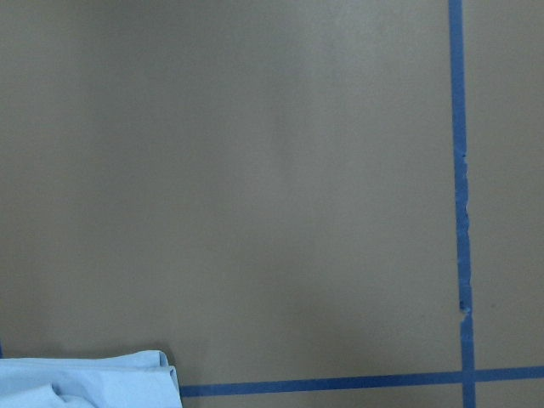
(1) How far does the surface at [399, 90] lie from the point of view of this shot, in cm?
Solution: Close to 30.6 cm.
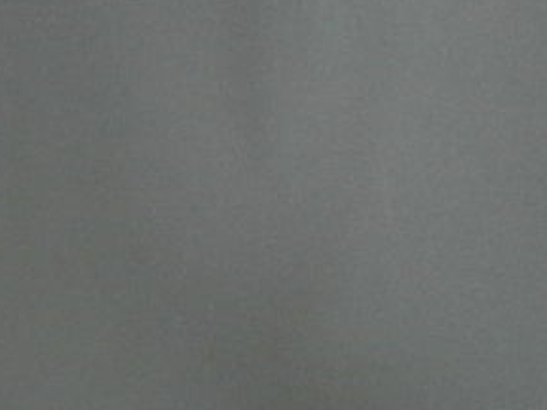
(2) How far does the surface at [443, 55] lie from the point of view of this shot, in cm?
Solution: Close to 30.8 cm.
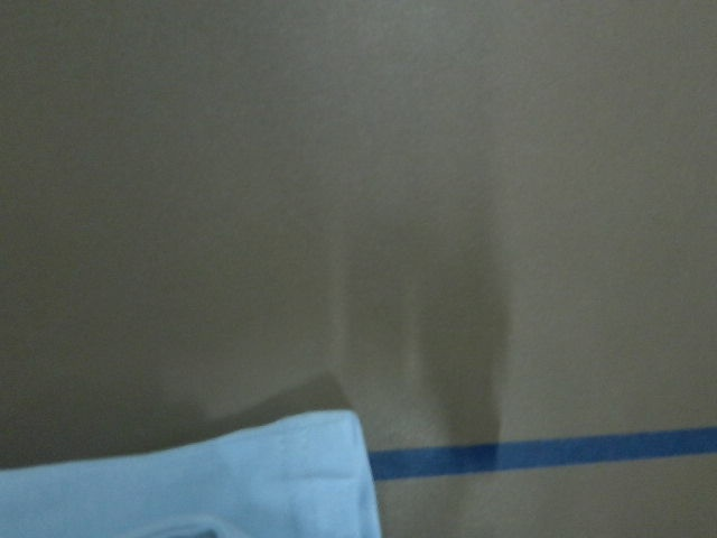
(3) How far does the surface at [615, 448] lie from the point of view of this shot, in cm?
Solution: Close to 17.7 cm.
